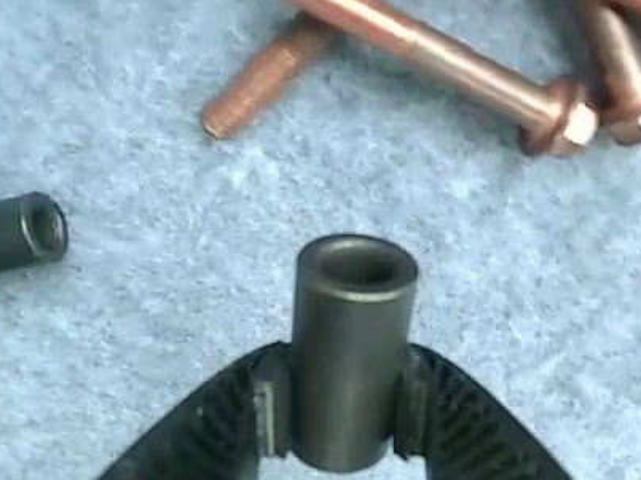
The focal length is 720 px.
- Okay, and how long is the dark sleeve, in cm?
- around 4 cm
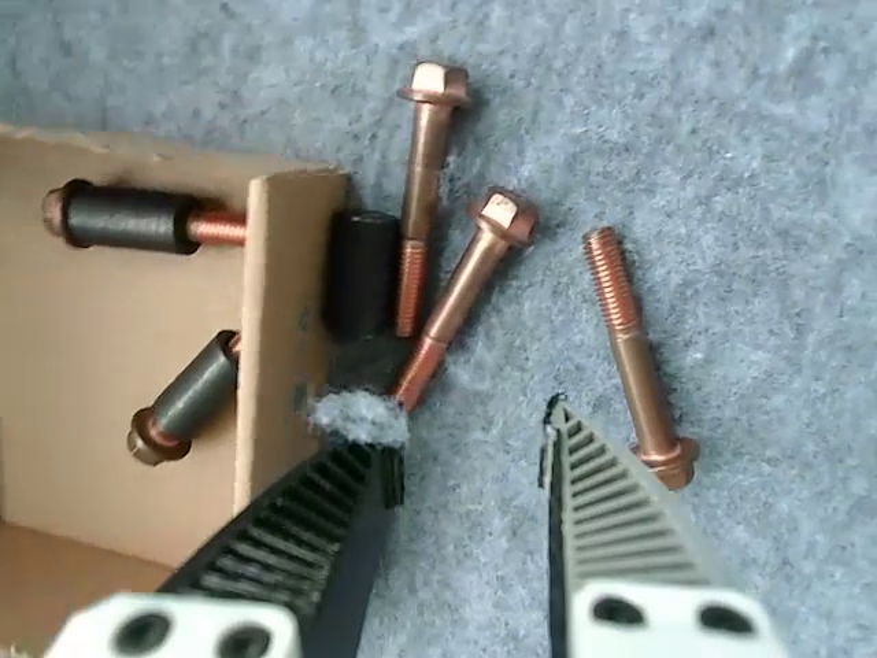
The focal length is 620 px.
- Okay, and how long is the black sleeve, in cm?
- around 4 cm
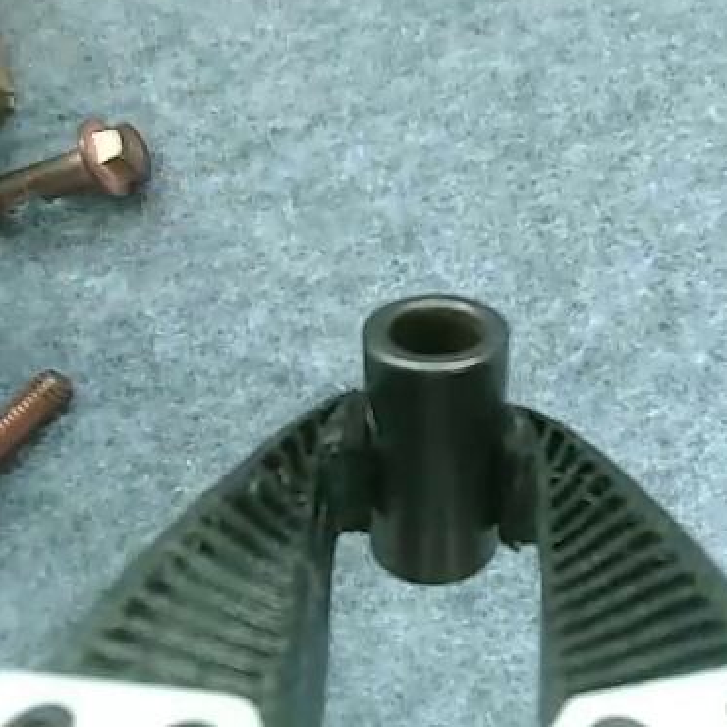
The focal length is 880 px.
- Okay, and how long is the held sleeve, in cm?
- around 4 cm
